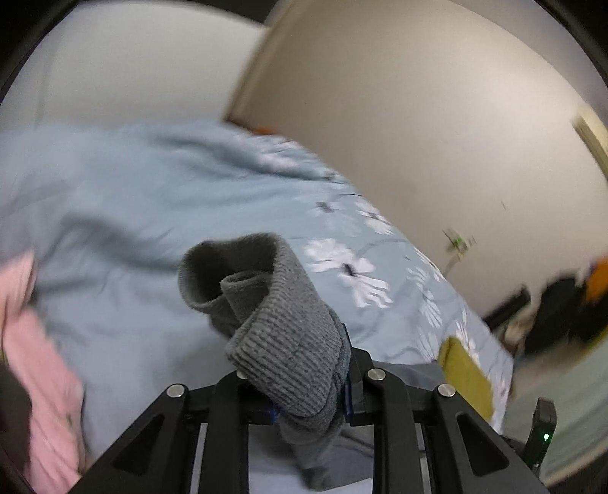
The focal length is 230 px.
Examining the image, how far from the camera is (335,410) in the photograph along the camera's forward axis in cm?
7.7

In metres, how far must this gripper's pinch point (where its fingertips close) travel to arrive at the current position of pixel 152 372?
0.24

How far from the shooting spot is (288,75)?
1787mm

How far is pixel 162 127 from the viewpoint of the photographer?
0.44 m

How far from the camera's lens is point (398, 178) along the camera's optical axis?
1.64 meters

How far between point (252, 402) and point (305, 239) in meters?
0.49

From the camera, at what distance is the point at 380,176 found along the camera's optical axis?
171.5 centimetres

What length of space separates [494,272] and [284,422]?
1980mm

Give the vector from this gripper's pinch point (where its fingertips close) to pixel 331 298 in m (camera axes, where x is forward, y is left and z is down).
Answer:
(0.265, -0.043, 0.019)

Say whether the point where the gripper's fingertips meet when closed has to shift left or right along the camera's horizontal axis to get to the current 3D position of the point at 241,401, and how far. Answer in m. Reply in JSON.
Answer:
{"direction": "left", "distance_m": 0.021}

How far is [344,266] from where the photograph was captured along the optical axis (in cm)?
54.4

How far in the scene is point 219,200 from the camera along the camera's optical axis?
47.1 centimetres

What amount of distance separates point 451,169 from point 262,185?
150.6 centimetres

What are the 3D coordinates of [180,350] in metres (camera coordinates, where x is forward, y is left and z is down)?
(0.262, 0.165, 0.110)

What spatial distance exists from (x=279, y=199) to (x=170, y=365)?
1.591 ft

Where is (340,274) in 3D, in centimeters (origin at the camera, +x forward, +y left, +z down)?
(51.0, -7.6, 1.8)

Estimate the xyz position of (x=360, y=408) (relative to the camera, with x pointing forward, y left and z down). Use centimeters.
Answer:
(6.6, -1.8, 4.7)

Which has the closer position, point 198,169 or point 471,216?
point 198,169

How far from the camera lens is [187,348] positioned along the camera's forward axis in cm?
26.8

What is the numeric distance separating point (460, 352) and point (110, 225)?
2.457 ft

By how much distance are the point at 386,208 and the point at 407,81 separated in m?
1.10

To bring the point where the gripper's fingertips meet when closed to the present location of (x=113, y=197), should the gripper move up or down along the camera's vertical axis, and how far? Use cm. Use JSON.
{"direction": "up", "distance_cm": 13.3}

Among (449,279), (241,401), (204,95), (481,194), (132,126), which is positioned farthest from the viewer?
(449,279)

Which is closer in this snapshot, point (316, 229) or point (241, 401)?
point (241, 401)

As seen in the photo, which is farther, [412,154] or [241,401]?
[412,154]

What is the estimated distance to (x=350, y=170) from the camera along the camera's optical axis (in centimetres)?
183.5

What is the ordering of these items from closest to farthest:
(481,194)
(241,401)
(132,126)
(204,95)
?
(241,401)
(132,126)
(204,95)
(481,194)
